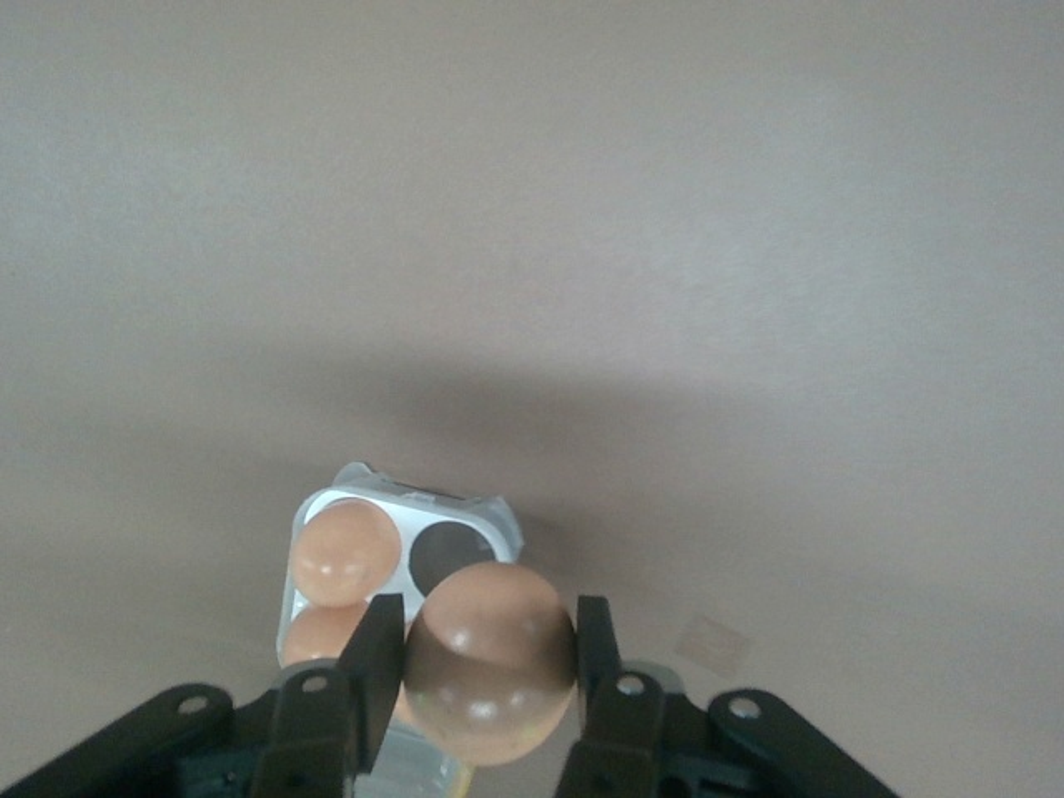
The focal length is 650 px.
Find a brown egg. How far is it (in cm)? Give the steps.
Pixel: (492, 662)
Endpoints: (440, 747), (541, 579)
Size in the image = √((541 - 440)² + (747 - 579)²) = 196 px
True size ≈ 4.4 cm
Depth = focal length × true size / size in the image = 650 × 4.4 / 196 = 14.6 cm
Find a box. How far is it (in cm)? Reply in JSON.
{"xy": [399, 494], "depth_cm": 29.4}
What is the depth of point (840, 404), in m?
0.283
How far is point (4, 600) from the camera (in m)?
0.363
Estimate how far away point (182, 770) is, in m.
0.099
